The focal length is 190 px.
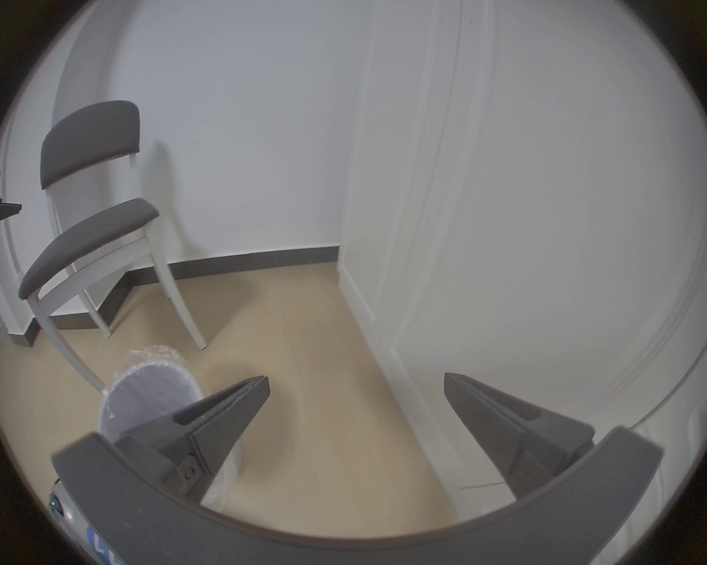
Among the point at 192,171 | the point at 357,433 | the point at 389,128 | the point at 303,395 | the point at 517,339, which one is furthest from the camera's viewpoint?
the point at 192,171

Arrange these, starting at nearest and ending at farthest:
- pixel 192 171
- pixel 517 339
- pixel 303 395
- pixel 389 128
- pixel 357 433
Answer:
1. pixel 517 339
2. pixel 389 128
3. pixel 357 433
4. pixel 303 395
5. pixel 192 171

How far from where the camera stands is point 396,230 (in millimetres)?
382

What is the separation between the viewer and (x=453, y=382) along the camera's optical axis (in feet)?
0.272

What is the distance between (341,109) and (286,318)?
2.759 feet

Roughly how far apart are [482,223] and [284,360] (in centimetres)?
58.4

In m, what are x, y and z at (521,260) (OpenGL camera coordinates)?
(0.181, 0.025, -0.164)

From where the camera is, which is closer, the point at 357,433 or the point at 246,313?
the point at 357,433

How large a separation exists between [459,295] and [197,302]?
0.884 metres

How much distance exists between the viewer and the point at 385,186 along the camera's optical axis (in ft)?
1.300

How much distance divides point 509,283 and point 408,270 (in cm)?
19.6

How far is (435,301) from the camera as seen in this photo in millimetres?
300

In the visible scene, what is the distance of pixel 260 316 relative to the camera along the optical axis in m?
0.654

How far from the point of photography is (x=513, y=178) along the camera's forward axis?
15.4cm

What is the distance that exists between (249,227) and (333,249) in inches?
16.71

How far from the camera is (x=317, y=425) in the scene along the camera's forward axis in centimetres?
40.2

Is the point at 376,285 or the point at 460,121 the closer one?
the point at 460,121

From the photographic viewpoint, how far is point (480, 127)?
0.553 feet

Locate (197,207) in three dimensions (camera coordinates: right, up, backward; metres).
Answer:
(-0.637, 0.311, -0.609)

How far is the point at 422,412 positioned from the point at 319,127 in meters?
0.962

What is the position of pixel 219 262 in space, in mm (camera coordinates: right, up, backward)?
(-626, 100, -776)

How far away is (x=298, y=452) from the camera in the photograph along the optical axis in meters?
0.340

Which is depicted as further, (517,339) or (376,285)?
(376,285)
